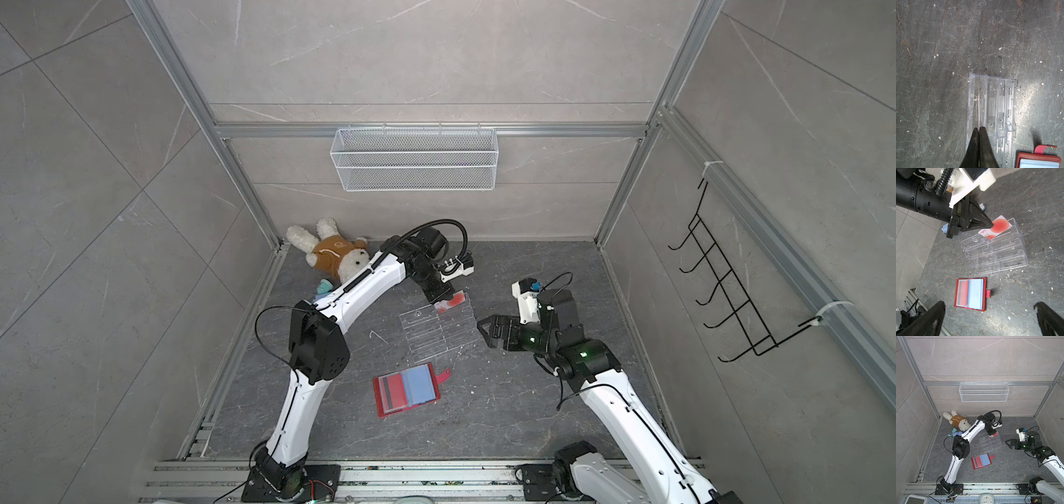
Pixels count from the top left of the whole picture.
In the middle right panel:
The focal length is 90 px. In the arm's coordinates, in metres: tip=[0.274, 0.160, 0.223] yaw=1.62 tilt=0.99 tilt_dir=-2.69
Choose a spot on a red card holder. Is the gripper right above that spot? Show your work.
Red card holder: at (970, 294)
Spot straight below the gripper: (1029, 299)
Offset right in the image ≈ -0.214 m
Offset up in the image ≈ 0.013 m
Image right, in the arm's axes = (cos(yaw), sin(yaw)) = (cos(1.62), sin(1.62)) = (-0.049, 0.999)
Image up, in the arm's axes = (-sin(yaw), cos(yaw)) = (-0.999, -0.049)
Move = offset right × image right + offset up × image up = -0.214 × (-0.049, 0.999) + 0.013 × (-0.999, -0.049) = (-0.003, -0.214) m
Target = tip + move = (0.274, 0.160) + (-0.003, -0.214) = (0.271, -0.054) m
Length of the move = √((-0.003)² + (-0.214)²) = 0.214 m
Lined up (within 0.02 m)? 0.214 ≥ 0.02, so no
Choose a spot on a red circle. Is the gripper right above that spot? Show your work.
Red circle: at (999, 227)
Spot straight below the gripper: (1029, 299)
Offset right in the image ≈ -0.033 m
Offset up in the image ≈ 0.170 m
Image right, in the arm's axes = (cos(yaw), sin(yaw)) = (cos(1.62), sin(1.62)) = (-0.049, 0.999)
Image up, in the arm's axes = (-sin(yaw), cos(yaw)) = (-0.999, -0.049)
Move = offset right × image right + offset up × image up = -0.033 × (-0.049, 0.999) + 0.170 × (-0.999, -0.049) = (-0.168, -0.041) m
Target = tip + move = (0.274, 0.160) + (-0.168, -0.041) = (0.106, 0.119) m
Length of the move = √((-0.168)² + (-0.041)²) = 0.173 m
Lined up (within 0.02 m)? 0.173 ≥ 0.02, so no
